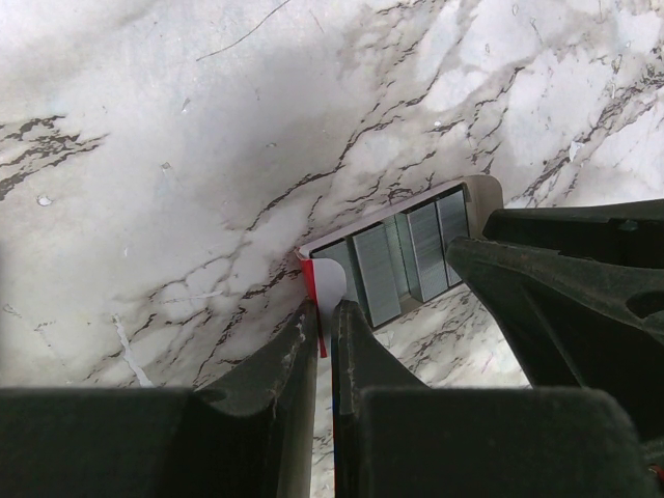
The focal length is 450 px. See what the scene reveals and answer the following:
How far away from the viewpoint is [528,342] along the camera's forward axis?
14.3cm

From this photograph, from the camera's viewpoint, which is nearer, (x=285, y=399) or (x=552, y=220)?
(x=285, y=399)

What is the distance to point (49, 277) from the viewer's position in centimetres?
11.8

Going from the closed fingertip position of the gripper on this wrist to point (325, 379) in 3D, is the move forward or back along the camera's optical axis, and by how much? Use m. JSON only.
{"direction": "back", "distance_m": 0.042}

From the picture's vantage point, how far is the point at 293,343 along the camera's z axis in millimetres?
103

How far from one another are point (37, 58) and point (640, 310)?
14.4 centimetres

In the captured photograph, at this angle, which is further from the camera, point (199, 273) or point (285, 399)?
point (199, 273)

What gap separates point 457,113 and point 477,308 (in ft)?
0.276

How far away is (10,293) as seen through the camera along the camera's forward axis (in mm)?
115

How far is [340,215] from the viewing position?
15.2cm

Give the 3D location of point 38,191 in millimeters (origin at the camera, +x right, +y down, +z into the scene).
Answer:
(-71, -14, 112)

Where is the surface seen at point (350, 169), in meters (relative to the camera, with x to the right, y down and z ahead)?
(0.006, -0.026, 0.149)

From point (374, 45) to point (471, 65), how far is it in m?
0.042

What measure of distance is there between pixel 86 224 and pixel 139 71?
4.2 cm

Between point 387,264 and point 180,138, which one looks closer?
point 180,138

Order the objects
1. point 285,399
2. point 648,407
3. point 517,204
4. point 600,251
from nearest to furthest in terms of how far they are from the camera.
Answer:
point 285,399 < point 648,407 < point 600,251 < point 517,204

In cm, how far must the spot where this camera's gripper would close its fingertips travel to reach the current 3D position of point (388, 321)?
2.5

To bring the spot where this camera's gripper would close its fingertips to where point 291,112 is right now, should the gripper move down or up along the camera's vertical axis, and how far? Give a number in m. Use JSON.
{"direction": "up", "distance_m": 0.061}

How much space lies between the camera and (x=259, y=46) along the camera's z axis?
12.7 centimetres

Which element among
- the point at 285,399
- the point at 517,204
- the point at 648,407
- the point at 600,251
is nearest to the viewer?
the point at 285,399

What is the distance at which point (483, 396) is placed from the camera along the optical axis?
0.034m

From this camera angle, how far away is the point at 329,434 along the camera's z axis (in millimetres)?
46

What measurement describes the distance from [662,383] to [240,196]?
0.122 meters

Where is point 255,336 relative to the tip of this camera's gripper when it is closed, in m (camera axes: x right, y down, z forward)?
(-0.025, 0.008, 0.000)

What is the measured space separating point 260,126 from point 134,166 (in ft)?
0.120

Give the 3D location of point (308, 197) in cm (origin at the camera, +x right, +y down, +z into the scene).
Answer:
(-0.7, -1.6, 14.5)

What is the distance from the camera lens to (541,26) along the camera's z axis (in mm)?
170
